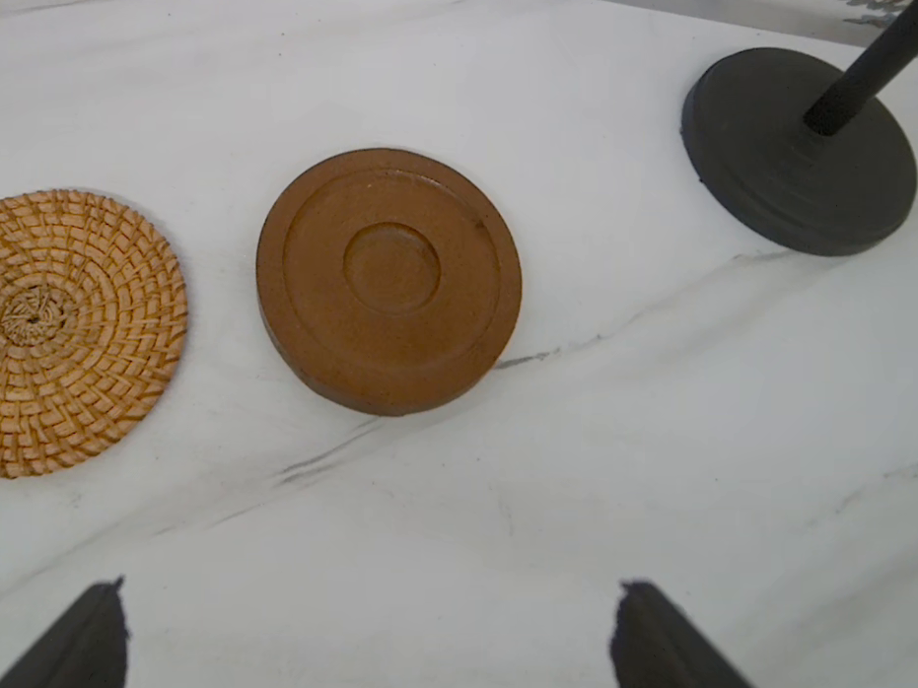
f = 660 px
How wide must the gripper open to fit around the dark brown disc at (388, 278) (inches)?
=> 4
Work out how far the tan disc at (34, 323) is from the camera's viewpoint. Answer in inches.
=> 10
